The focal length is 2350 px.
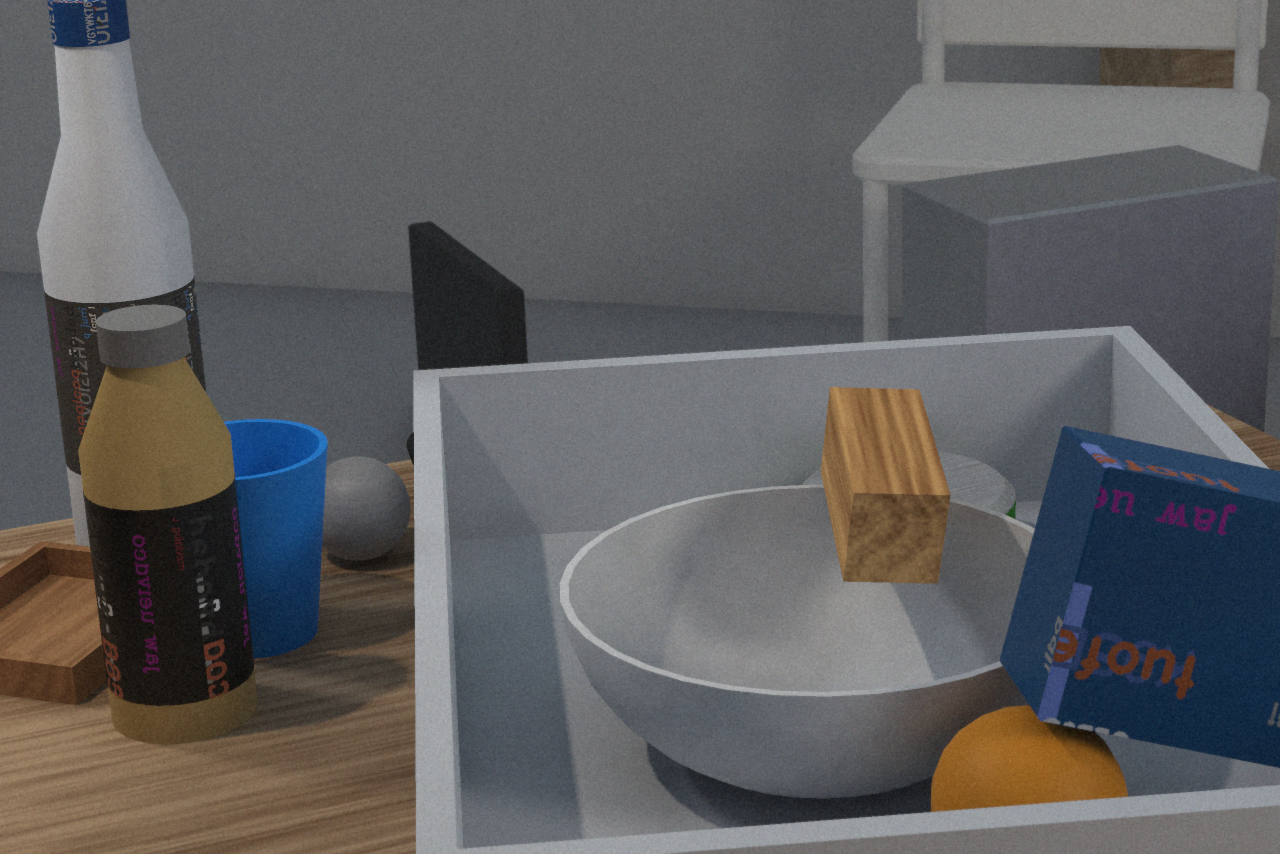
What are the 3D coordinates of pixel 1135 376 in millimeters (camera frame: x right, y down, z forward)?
(200, -20, 946)

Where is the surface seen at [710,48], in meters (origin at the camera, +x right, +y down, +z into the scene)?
(0.105, -0.565, 3.504)

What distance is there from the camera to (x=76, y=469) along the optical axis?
962 mm

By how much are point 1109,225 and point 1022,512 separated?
1.336 m

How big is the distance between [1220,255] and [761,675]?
1607 mm

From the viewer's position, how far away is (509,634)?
0.889m

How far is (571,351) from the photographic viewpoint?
346.4 centimetres

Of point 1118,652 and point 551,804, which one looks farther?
point 551,804

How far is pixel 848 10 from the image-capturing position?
342.6 cm

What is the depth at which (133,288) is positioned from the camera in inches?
36.57

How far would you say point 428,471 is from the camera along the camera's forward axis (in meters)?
0.852

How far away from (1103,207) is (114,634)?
5.253 feet

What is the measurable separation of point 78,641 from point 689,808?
27.2cm

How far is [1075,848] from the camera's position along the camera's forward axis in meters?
0.602

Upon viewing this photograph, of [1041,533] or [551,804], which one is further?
[551,804]

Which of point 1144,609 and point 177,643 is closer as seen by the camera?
point 1144,609

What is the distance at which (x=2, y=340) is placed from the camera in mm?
3615

